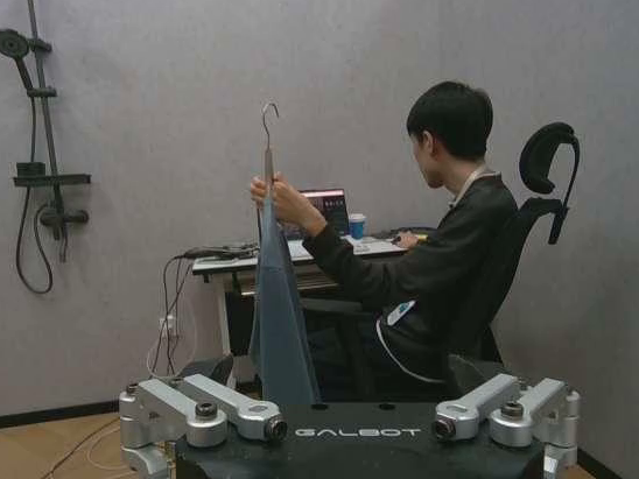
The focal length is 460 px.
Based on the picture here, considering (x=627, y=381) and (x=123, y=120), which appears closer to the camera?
(x=627, y=381)

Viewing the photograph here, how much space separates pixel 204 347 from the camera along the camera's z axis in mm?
2187

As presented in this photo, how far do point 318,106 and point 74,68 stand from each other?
1.094 m

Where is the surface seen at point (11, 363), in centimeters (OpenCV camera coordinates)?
(-141.5, 56.7, 205.1)

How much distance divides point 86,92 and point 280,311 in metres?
1.800

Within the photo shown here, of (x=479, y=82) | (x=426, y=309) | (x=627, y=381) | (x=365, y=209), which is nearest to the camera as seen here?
(x=426, y=309)

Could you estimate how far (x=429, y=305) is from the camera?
1.120m

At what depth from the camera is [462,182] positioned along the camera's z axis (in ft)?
3.827

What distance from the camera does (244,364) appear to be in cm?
201.8

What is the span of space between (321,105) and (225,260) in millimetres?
940

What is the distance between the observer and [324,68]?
2.224 meters

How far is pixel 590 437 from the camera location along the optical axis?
4.862ft

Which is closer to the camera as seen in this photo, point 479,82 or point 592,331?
point 592,331

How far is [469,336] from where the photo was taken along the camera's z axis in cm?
109.4

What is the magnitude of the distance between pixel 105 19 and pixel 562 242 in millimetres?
2063

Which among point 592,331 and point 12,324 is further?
point 12,324

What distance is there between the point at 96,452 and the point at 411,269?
160.6 centimetres

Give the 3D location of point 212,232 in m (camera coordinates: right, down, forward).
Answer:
(-0.511, -0.033, 2.185)

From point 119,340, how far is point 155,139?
37.90 inches

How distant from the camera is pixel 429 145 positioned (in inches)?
46.45

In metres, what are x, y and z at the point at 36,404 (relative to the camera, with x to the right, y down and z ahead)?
(-1.327, 0.777, 2.091)

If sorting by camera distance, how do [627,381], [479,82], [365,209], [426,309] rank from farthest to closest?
[365,209]
[479,82]
[627,381]
[426,309]

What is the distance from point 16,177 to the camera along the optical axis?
1.870m
